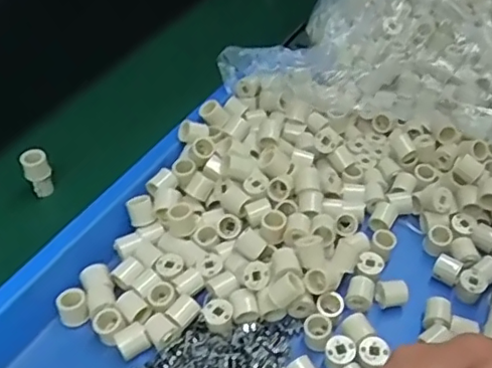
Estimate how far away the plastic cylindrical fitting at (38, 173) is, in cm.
50.2
